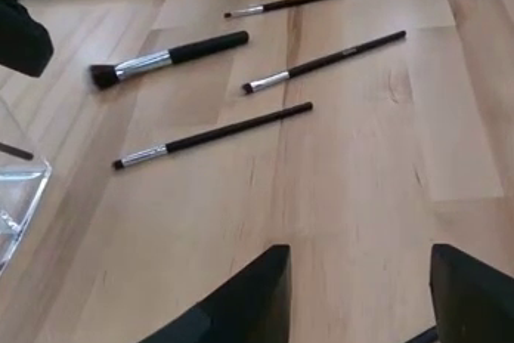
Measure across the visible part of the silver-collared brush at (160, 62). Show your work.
Real span ≈ 12.9 cm
Endpoints: (91, 78), (245, 43)
Span in the image = √((245 - 91)² + (78 - 43)²) = 158 px
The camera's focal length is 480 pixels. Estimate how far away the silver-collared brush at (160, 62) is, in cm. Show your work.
Depth = focal length · real span / span in the image = 480 · 12.9 / 158 = 39.2 cm
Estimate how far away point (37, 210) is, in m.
0.302
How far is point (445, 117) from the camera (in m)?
0.317
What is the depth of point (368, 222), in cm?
26.5
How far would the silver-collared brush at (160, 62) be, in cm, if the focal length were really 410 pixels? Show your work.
Depth = focal length · real span / span in the image = 410 · 12.9 / 158 = 33.5 cm
